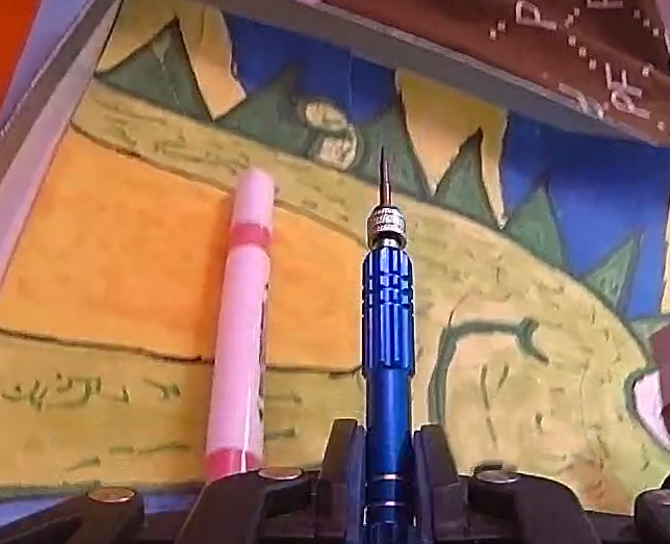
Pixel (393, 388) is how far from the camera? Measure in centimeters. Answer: Pixel (393, 388) has a depth from the camera of 15.1 cm.
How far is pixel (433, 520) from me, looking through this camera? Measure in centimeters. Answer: The image puts pixel (433, 520) at a depth of 10.7 cm.
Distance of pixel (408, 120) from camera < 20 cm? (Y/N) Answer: N.
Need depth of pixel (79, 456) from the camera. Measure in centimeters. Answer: The scene depth at pixel (79, 456) is 17.1 cm.
